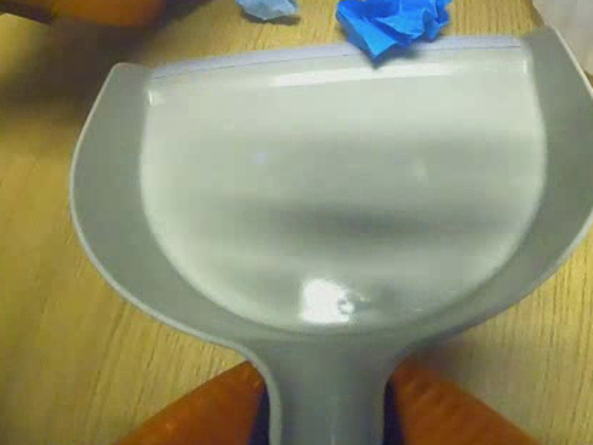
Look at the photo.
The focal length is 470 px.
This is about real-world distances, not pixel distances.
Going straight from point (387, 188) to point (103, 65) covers 19.1 cm.
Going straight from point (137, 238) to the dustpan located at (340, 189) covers 8.5 cm.
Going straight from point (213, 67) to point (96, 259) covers 11.9 cm.
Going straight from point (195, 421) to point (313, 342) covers 5.0 cm.
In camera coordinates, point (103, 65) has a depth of 24.5 cm.
